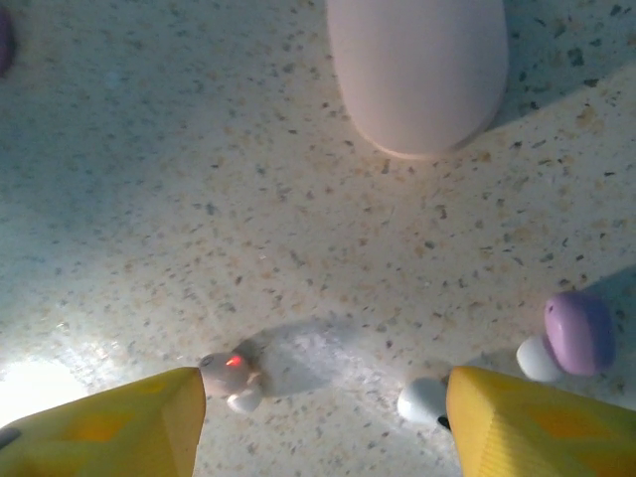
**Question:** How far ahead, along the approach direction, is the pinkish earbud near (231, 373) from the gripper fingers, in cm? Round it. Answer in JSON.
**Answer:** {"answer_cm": 4}

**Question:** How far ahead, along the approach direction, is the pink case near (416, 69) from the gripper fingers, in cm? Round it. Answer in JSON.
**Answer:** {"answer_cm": 3}

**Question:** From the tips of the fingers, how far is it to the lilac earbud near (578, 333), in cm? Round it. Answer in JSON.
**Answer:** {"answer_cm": 6}

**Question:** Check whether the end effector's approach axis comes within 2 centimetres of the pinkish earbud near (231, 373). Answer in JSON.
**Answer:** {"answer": false}

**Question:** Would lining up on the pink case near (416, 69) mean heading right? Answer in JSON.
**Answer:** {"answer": true}

